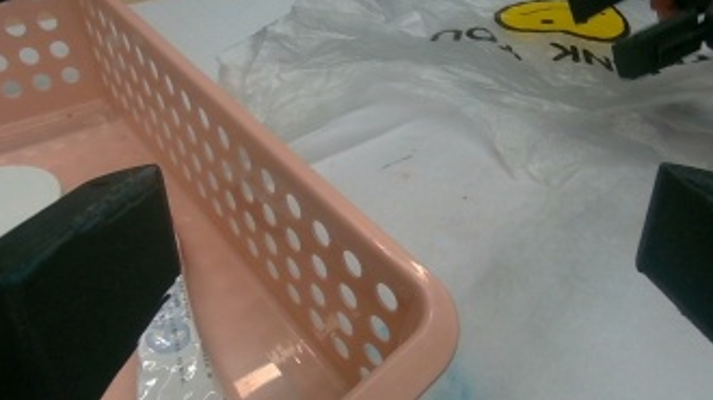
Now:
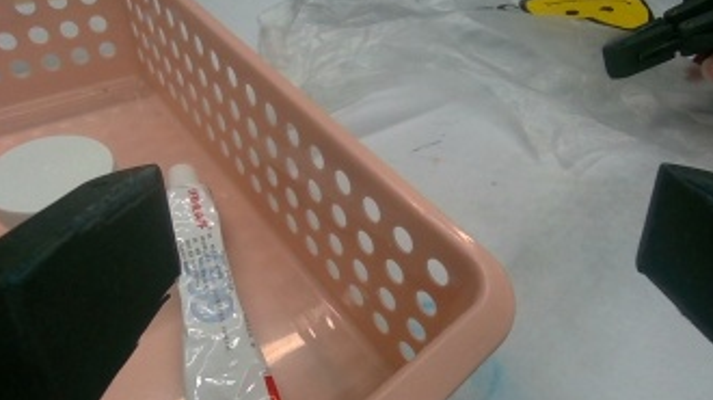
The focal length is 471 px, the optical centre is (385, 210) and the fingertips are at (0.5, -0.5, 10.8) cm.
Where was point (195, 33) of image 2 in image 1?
[150, 58]
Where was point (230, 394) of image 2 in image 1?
out of view
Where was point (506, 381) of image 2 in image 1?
out of view
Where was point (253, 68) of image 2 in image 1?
[204, 91]
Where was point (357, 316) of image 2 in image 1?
[320, 341]
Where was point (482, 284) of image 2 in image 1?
[426, 307]
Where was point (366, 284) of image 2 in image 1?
[324, 308]
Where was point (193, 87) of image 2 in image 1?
[153, 111]
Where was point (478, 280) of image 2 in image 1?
[422, 303]
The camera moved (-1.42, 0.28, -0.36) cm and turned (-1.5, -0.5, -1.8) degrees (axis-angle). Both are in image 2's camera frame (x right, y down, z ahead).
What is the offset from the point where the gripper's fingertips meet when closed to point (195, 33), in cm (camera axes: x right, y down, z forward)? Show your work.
In image 1: (150, 58)
Lens distortion: small
With the camera's turn undone = (150, 58) rotated by (1.5, 0.5, 1.8) degrees = (158, 38)
Disparity in x = 158 - 195 = -37 px
Pixels from centre = 158 - 385 = -227 px
Depth = (focal length * move right - pixels from centre * move ahead) / disparity = (471 * (-1.42) - (-227) * (-0.36)) / (-37) = (-668.82 - 81.72) / (-37) = -750.54 / (-37) = 20.3 cm
Right of the camera = (x - centre x) * depth / focal length = (195 - 385) * 20.3 / 471 = -8.2 cm
Down from the camera = (y - centre y) * depth / focal length = (33 - 210) * 20.3 / 471 = -7.6 cm
Offset = (right, down, depth) - fingertips = (-8.2, -7.6, 20.3) - (0.5, -0.5, 10.8) = (-8.7, -7.1, 9.5) cm
If I closed now, would that point be between the fingertips? no
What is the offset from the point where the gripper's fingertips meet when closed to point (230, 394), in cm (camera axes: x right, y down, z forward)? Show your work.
In image 1: out of view, so can't triangulate
Depth ≈ 16.2 cm
Right of the camera = (x - centre x) * depth / focal length = (230 - 385) * 16.2 / 471 = -5.3 cm
Down from the camera = (y - centre y) * depth / focal length = (394 - 210) * 16.2 / 471 = 6.3 cm
Offset = (right, down, depth) - fingertips = (-5.3, 6.3, 16.2) - (0.5, -0.5, 10.8) = (-5.8, 6.8, 5.4) cm
If I closed now, would that point be between the fingertips? no
